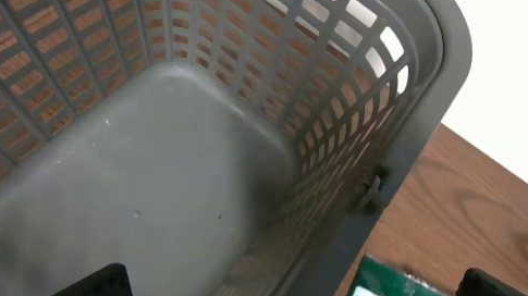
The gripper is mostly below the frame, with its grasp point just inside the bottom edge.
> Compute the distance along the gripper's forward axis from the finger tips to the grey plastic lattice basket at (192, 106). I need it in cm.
~37 centimeters
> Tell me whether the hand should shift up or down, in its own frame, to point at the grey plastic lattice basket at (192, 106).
down
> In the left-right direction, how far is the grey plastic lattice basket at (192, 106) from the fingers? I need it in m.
left 0.13 meters
